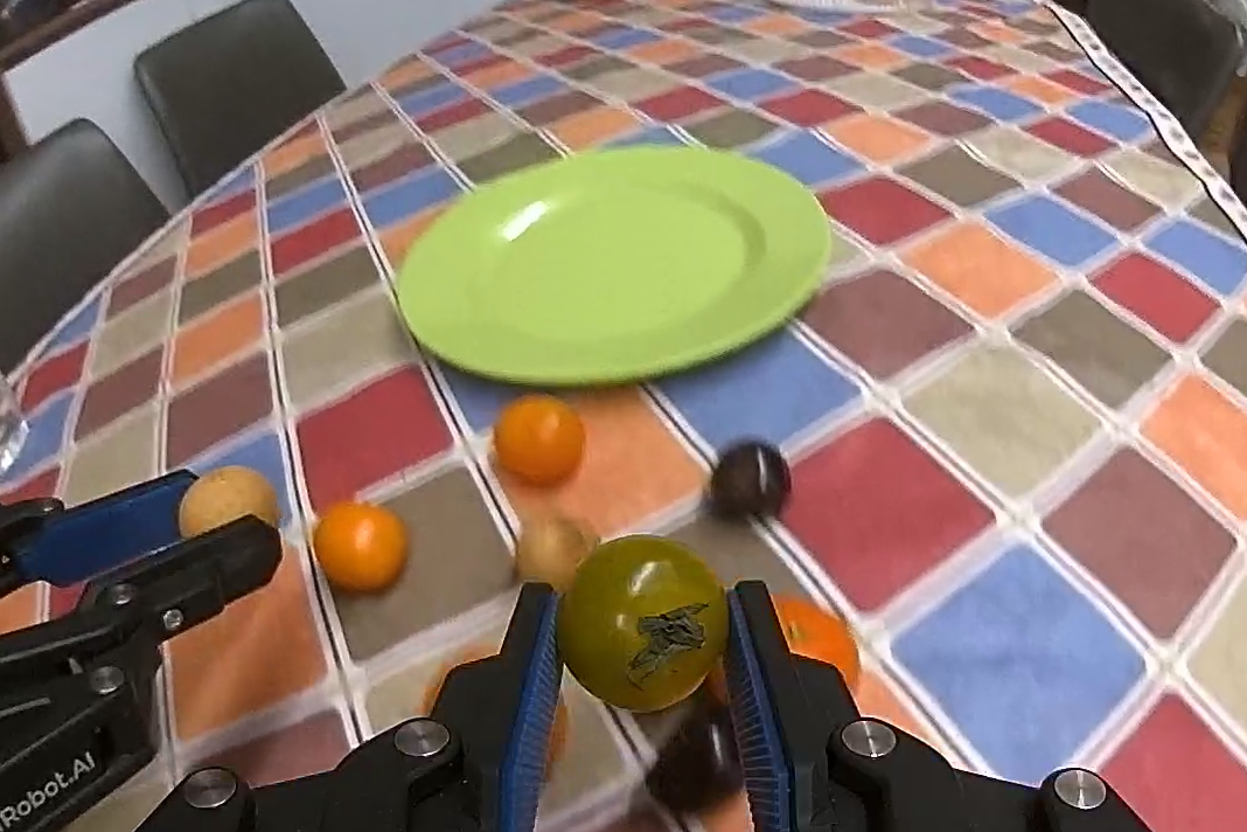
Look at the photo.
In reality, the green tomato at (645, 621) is 28 mm wide.
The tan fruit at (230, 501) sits 156 mm from the camera.
